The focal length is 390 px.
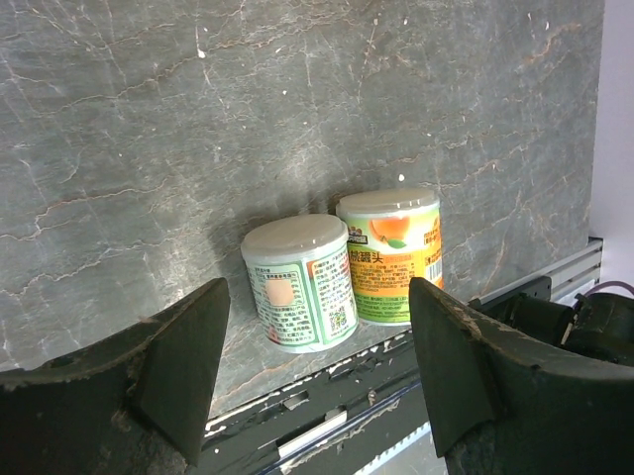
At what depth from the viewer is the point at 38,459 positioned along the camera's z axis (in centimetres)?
5.6

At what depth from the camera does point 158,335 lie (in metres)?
0.09

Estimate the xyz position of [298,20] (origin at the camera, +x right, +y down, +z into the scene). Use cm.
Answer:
(-1.7, -15.2, 26.9)

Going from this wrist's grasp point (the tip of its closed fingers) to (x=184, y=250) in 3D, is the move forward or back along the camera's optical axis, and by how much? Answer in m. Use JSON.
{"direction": "forward", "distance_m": 0.091}

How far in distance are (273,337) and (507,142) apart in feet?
1.22

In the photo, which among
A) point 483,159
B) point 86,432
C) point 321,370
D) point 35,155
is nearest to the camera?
point 86,432

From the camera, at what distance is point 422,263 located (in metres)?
0.27

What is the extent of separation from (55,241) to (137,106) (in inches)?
3.33

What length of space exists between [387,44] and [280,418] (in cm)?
31.6

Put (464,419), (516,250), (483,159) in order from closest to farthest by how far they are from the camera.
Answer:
(464,419)
(483,159)
(516,250)

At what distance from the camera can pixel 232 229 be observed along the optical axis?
25.7 centimetres

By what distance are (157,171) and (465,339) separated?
197 millimetres

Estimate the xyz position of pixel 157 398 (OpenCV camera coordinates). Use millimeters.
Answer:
(-38, 37, 87)

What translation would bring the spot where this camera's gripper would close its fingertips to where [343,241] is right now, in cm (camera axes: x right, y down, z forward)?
(1.5, -1.6, 8.4)

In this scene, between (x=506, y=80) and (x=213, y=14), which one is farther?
(x=506, y=80)

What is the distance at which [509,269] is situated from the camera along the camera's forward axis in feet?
1.62

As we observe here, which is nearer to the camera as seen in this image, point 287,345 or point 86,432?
point 86,432

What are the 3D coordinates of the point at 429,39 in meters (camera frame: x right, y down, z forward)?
(0.098, -0.181, 0.352)

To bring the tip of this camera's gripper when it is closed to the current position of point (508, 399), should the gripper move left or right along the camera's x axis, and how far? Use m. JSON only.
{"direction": "right", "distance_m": 0.036}

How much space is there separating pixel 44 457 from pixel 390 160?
1.040 feet

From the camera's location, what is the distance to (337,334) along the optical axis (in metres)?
0.24

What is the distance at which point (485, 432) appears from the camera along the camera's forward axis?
80mm

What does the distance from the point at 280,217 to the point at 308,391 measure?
145mm

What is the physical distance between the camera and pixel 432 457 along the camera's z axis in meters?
0.43

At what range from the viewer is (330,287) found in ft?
0.75

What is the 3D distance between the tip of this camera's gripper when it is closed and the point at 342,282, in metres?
0.09

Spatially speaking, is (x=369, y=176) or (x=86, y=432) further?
(x=369, y=176)
